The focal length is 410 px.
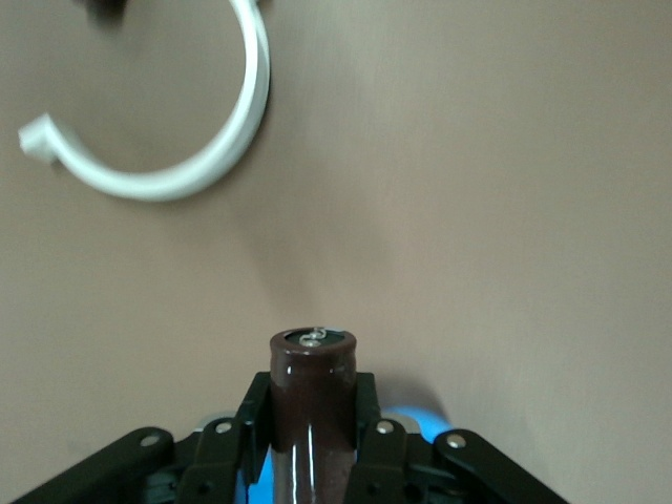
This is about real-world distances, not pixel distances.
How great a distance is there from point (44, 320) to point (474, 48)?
1.162 feet

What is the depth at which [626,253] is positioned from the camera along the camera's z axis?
0.801ft

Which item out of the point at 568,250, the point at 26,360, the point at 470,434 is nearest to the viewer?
the point at 470,434

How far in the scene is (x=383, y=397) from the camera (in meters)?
0.267

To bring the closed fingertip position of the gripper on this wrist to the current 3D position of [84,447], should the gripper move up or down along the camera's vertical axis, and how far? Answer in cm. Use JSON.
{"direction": "down", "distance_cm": 8.0}

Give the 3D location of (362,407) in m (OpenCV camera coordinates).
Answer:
(0.008, 0.049, 0.133)

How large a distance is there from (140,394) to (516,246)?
0.278 meters

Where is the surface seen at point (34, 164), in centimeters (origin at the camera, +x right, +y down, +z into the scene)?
(-22.4, -6.8, 29.6)

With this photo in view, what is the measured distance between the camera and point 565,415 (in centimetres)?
25.2

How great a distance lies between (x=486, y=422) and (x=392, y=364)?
70mm

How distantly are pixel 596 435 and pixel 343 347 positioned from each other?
0.210m

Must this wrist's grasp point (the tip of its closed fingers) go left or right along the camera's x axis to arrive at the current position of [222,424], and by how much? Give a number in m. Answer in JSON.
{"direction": "left", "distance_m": 0.024}

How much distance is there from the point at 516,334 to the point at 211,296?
202 millimetres

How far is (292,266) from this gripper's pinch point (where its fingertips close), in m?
0.123

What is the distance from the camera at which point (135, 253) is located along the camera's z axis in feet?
0.944

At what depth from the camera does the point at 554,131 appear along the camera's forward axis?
0.247 meters

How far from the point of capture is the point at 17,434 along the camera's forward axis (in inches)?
12.09

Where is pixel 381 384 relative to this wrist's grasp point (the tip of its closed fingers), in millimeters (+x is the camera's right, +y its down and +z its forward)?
(38, 22, 103)

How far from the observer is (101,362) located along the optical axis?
295mm

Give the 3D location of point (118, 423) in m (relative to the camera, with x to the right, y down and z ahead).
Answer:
(-0.162, 0.122, 0.295)

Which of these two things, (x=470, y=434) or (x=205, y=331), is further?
(x=205, y=331)

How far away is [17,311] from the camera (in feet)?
0.993

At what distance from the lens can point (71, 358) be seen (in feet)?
0.978

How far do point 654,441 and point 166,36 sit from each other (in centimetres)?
41.0

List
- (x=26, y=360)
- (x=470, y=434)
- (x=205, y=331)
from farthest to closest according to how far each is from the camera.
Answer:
(x=26, y=360), (x=205, y=331), (x=470, y=434)

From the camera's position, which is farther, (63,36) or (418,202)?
(63,36)

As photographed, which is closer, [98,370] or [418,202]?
[418,202]
